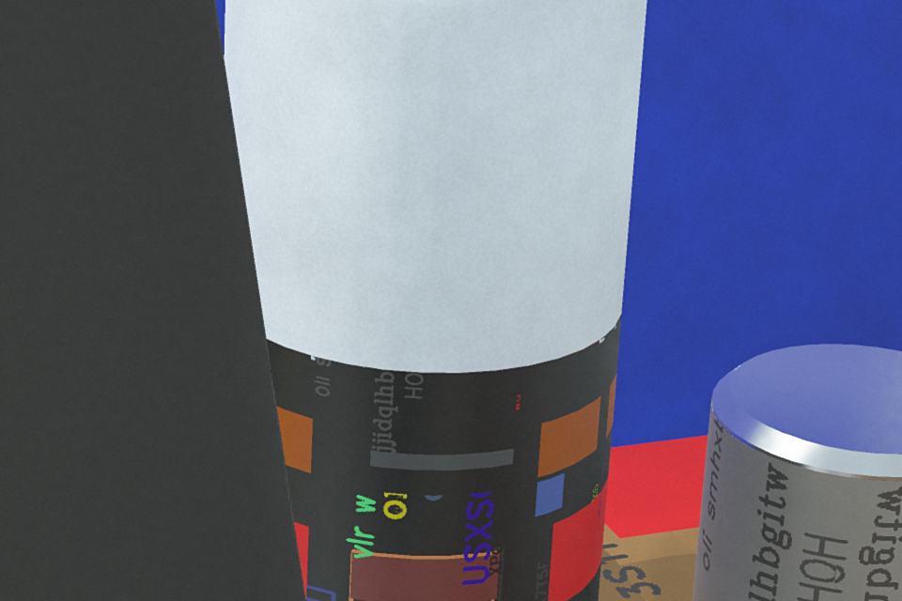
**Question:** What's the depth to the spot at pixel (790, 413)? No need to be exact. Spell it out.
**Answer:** sixty-six centimetres

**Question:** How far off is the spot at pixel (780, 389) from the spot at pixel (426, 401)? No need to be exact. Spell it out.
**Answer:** fourteen centimetres

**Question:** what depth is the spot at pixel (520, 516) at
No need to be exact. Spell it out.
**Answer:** fifty-eight centimetres

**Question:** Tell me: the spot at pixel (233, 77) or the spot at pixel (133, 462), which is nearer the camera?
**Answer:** the spot at pixel (133, 462)

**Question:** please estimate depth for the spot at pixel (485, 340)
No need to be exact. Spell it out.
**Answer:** fifty-six centimetres

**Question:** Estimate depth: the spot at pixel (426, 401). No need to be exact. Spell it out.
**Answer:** fifty-seven centimetres

